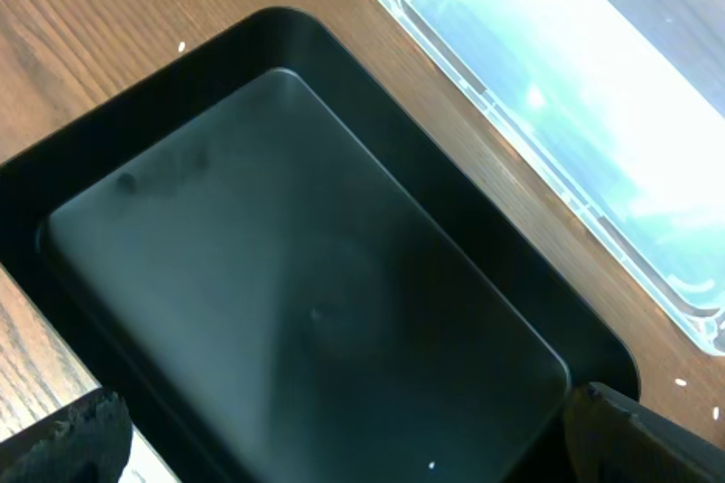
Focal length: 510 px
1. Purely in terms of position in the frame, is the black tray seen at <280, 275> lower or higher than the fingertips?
Higher
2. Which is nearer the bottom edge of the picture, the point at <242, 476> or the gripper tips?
The point at <242, 476>
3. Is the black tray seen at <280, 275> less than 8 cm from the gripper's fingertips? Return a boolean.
False
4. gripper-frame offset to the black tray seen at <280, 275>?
3.2 cm left; 6.0 cm down; 15.2 cm forward
